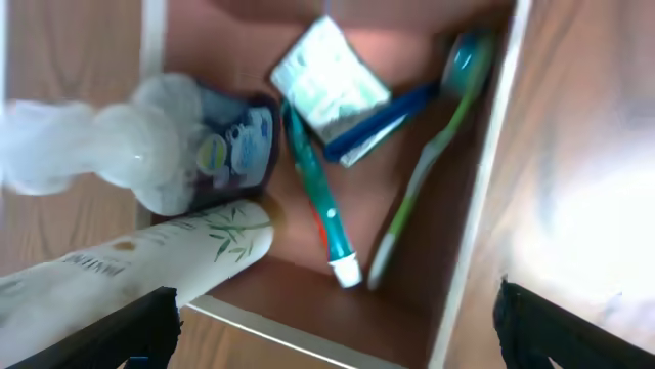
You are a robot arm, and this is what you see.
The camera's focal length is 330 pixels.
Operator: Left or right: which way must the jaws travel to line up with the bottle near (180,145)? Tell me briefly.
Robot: The side of the gripper that the bottle near (180,145) is on is the left.
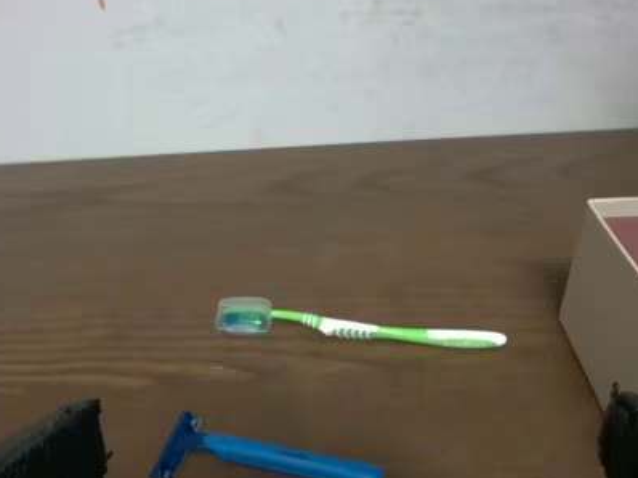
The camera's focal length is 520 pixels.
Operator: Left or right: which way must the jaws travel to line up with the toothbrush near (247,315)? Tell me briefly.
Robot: The side of the gripper that the toothbrush near (247,315) is on is the left.
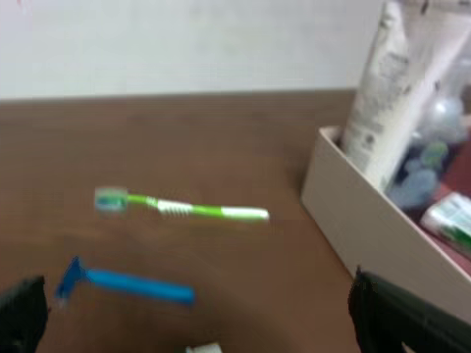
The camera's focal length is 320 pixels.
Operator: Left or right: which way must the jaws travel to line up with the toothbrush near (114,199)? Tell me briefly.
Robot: The side of the gripper that the toothbrush near (114,199) is on is the left.
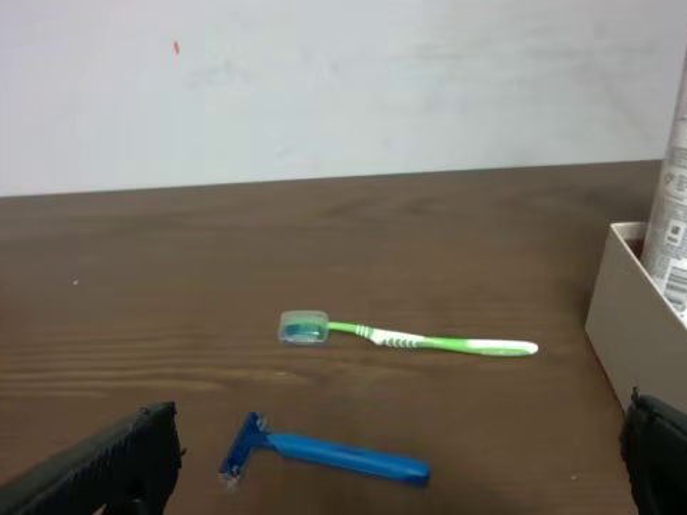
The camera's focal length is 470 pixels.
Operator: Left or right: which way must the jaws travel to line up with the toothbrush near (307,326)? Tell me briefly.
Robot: The side of the gripper that the toothbrush near (307,326) is on is the left.
